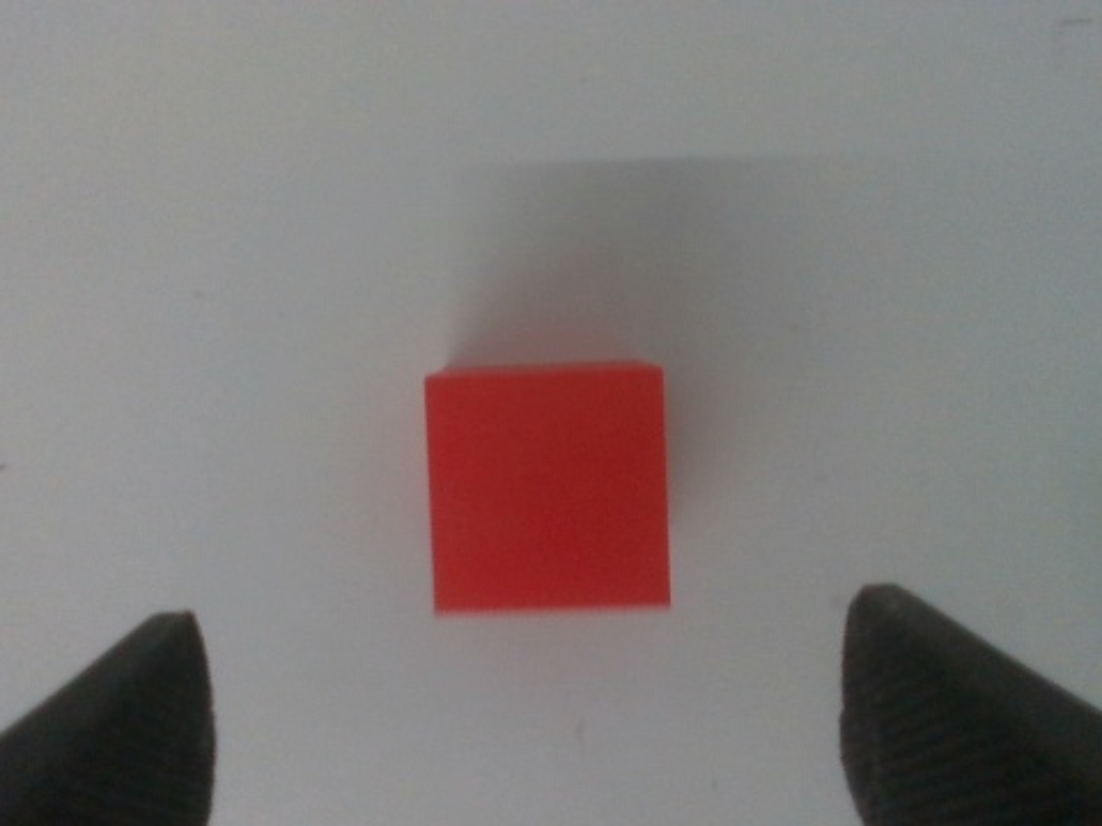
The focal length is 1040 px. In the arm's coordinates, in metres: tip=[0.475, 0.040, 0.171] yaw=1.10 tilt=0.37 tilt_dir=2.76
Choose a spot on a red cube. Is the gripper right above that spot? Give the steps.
Red cube: at (547, 487)
Where the gripper would land: (546, 552)
Error right in the picture ≈ 0.001 m
Error up in the picture ≈ 0.014 m
Picture right, in the arm's axes = (cos(yaw), sin(yaw)) = (cos(1.10), sin(1.10)) = (0.454, 0.891)
Picture up, in the arm's axes = (-sin(yaw), cos(yaw)) = (-0.891, 0.454)
Move = error right * picture right + error up * picture up = 0.001 * (0.454, 0.891) + 0.014 * (-0.891, 0.454) = (-0.012, 0.007) m
New position = tip + move = (0.475, 0.040) + (-0.012, 0.007) = (0.463, 0.047) m
Distance to move = sqrt((-0.012)^2 + 0.007^2) = 0.014 m
Lined up (within 0.02 m)? 0.014 < 0.02, so yes
